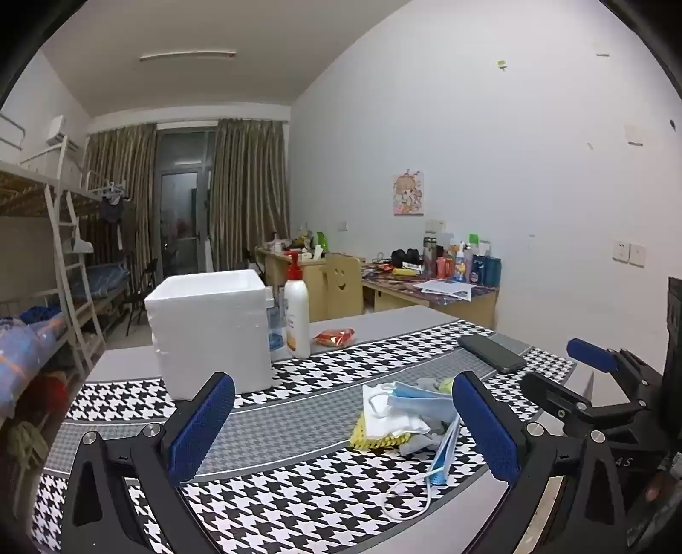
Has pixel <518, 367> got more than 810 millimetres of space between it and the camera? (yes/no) no
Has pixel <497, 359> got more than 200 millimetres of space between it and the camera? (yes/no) yes
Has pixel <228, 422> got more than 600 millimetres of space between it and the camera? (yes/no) no
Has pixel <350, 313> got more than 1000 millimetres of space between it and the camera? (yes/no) yes
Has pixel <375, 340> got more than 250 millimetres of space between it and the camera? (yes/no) yes
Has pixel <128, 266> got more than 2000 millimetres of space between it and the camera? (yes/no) yes
